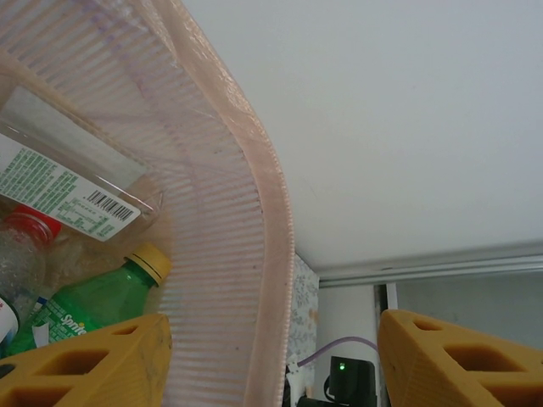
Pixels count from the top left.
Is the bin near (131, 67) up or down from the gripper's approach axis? It's up in the gripper's frame.
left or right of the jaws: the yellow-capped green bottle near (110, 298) Hmm, left.
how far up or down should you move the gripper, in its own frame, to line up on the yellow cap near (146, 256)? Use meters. Go 0.06 m down.
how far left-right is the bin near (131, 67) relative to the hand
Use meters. I'd say 0.08 m to the left.
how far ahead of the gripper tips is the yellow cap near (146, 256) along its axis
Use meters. 0.13 m along the approach axis.
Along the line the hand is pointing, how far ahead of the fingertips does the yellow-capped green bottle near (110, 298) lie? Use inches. That'd be 4 in.
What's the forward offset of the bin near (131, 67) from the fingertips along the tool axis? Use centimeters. Around 13 cm forward.
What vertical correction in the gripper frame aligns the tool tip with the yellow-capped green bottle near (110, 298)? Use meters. Shift 0.08 m down.
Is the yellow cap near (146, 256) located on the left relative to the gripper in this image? yep
